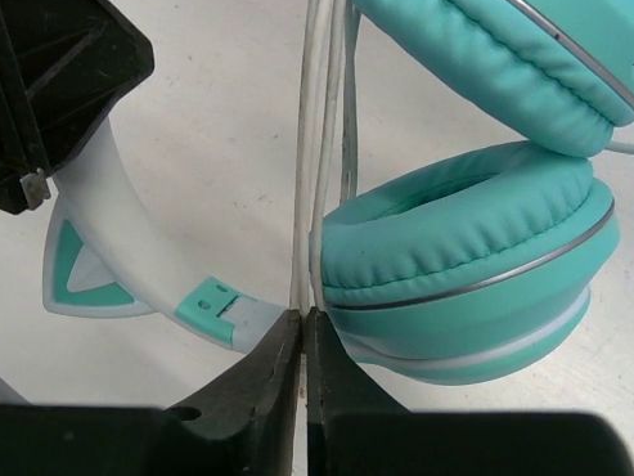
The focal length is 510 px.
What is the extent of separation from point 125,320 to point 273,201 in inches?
5.09

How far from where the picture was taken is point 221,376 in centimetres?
9.5

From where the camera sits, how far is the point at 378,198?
171mm

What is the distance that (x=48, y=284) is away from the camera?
7.33 inches

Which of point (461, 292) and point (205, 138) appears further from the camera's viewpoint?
point (205, 138)

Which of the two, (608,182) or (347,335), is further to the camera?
(608,182)

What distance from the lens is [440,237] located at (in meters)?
0.13

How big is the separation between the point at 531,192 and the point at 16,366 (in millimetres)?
356

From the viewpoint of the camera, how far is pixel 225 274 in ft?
1.11

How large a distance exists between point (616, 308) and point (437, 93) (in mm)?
178

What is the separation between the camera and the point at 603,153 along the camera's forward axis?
317 mm

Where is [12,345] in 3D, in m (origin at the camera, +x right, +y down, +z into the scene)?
(-0.214, 0.075, 0.350)

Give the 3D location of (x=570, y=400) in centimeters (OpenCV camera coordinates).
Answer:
(14.8, 9.5, 28.5)

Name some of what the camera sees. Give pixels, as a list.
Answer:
- cable [322, 107]

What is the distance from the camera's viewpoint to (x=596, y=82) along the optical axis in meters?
0.12

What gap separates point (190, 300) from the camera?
0.582 feet

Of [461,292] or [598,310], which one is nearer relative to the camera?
[461,292]

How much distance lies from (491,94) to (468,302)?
0.05 metres
